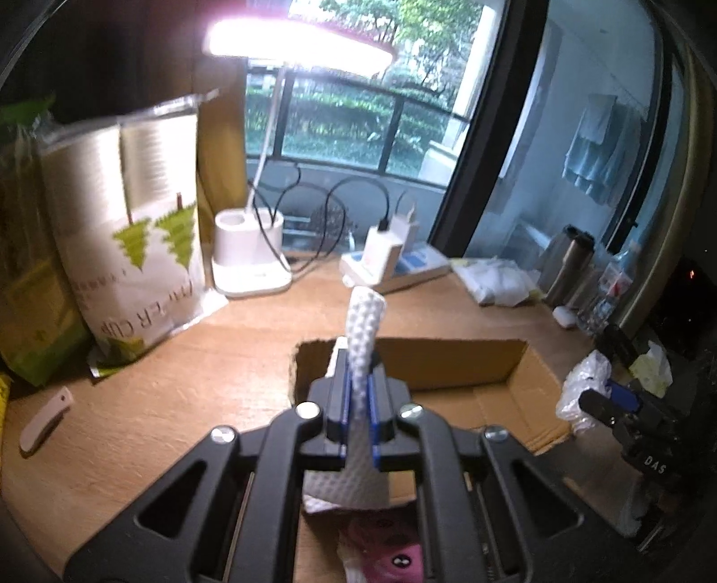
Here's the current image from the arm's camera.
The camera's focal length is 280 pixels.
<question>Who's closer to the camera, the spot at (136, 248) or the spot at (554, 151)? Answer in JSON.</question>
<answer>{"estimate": "spot at (136, 248)"}</answer>
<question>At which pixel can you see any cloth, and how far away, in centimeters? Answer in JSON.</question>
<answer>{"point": [361, 345], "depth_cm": 12.0}</answer>
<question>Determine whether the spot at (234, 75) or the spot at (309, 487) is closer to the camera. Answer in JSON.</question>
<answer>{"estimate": "spot at (309, 487)"}</answer>
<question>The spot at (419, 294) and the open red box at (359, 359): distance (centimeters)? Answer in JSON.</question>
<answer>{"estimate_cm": null}</answer>
